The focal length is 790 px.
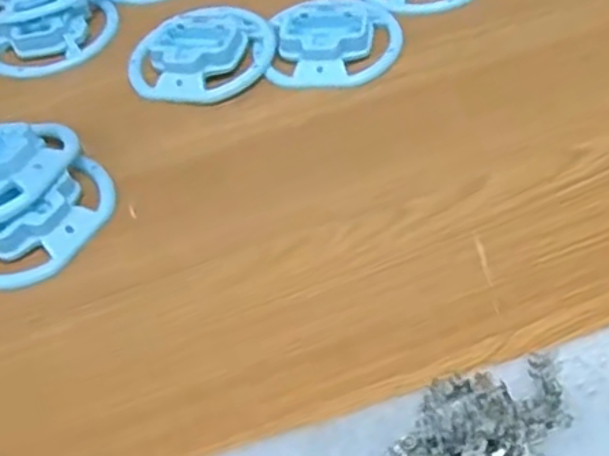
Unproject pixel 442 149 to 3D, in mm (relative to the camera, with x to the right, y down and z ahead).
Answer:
(85, -49, 483)

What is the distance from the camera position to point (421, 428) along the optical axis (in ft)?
1.156

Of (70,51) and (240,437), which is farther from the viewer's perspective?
(70,51)

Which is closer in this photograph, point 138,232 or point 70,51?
point 138,232

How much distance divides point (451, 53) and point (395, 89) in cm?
5.4

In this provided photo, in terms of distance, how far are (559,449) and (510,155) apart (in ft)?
0.630

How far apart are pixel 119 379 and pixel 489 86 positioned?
0.297 metres

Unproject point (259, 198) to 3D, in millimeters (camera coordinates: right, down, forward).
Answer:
(-27, -18, 477)

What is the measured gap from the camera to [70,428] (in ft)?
1.294

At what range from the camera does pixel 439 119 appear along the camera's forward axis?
0.499 m

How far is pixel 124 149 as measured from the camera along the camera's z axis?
0.519 metres

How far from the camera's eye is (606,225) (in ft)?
1.421

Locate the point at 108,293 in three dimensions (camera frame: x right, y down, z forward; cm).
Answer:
(-10.8, 3.6, 44.4)

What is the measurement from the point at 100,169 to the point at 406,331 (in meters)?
0.228

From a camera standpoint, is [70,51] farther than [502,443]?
Yes

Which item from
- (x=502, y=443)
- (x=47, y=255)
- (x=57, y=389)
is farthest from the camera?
(x=47, y=255)

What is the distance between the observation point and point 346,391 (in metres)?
0.381

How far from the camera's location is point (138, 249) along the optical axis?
0.461 metres

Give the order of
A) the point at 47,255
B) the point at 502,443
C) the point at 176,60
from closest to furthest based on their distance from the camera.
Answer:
the point at 502,443 → the point at 47,255 → the point at 176,60

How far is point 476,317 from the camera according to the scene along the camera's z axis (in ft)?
1.322

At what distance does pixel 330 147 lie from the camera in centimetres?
49.5

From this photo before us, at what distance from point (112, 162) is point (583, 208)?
29.1 cm

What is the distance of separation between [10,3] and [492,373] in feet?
1.500
